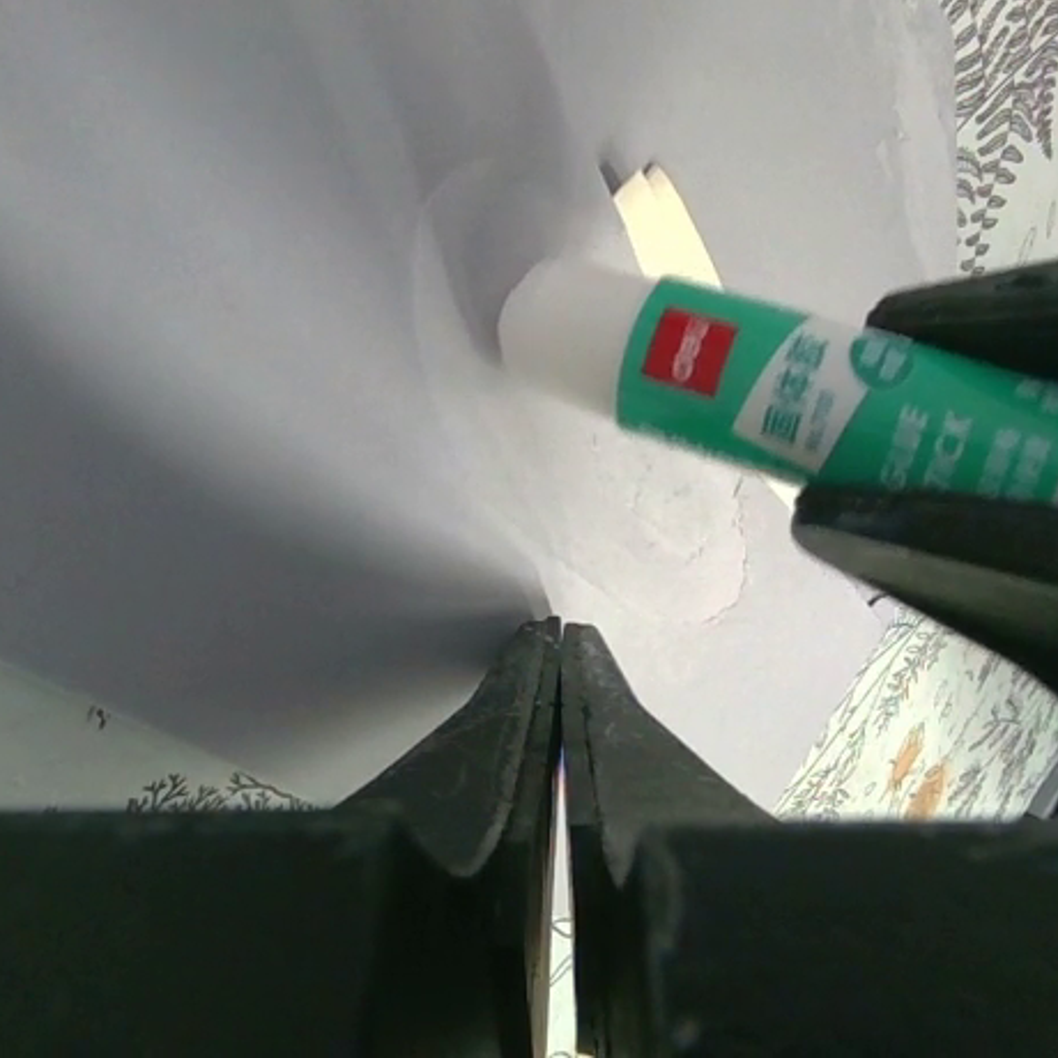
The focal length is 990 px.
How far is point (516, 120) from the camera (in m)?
0.120
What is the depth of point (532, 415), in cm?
13.8
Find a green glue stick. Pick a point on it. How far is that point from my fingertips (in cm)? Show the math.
Where the fingertips would meet: at (558, 641), depth ≈ 14.9 cm
Green glue stick: at (808, 396), depth ≈ 10.5 cm
Forward = object depth − fingertip depth = 10.5 − 14.9 = -4.4 cm
Right of the fingertips ≈ 2.7 cm
Down from the fingertips ≈ -3.1 cm
Distance = √(forward² + right² + down²) = √((-4.4)² + 2.7² + (-3.1)²) = 6.0 cm
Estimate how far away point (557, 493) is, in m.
0.147
